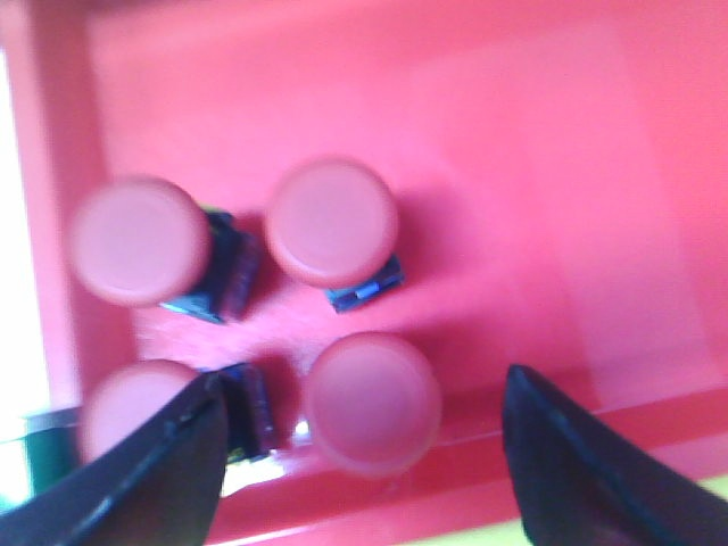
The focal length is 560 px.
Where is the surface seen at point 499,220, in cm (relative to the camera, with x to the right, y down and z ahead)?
(5.8, -1.7, 23.4)

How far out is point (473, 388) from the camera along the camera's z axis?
22.2 cm

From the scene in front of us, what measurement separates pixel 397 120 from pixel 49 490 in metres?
0.200

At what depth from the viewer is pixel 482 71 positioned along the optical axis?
0.245m

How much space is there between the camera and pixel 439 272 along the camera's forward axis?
23.1 centimetres

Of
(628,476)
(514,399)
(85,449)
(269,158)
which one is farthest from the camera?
(269,158)

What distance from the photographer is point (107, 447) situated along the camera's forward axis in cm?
15.2

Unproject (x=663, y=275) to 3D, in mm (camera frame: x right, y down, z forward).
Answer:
(122, 6, 227)

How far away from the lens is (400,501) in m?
0.193

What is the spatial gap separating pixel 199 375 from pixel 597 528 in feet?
0.242

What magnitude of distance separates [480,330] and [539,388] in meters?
0.126

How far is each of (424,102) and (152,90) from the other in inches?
4.73

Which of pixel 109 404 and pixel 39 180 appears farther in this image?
pixel 39 180

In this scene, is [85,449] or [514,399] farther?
[85,449]

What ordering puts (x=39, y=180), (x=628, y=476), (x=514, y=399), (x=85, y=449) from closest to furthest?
(x=628, y=476) → (x=514, y=399) → (x=85, y=449) → (x=39, y=180)

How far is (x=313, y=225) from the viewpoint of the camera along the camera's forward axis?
159 mm

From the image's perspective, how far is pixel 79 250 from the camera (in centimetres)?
16.0

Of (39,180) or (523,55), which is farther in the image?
(523,55)

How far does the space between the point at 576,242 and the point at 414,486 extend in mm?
116

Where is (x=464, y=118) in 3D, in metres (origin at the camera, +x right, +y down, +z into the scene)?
(0.045, -0.061, 0.242)

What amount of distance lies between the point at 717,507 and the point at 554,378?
15.8cm

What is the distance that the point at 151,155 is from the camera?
0.245m

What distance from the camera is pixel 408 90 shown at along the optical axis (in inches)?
9.65
